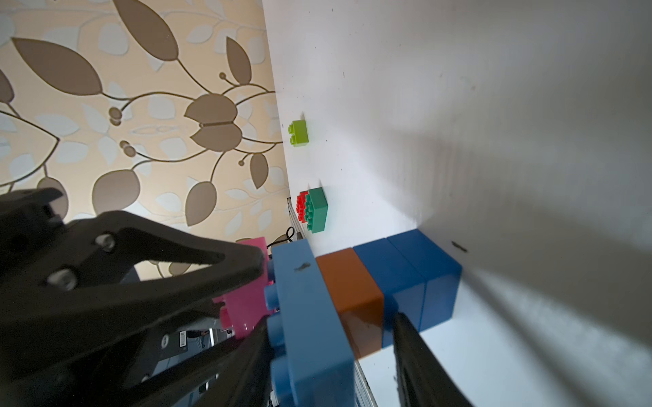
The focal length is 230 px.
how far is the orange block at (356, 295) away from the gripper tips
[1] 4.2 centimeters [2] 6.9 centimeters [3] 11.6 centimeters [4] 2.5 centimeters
4
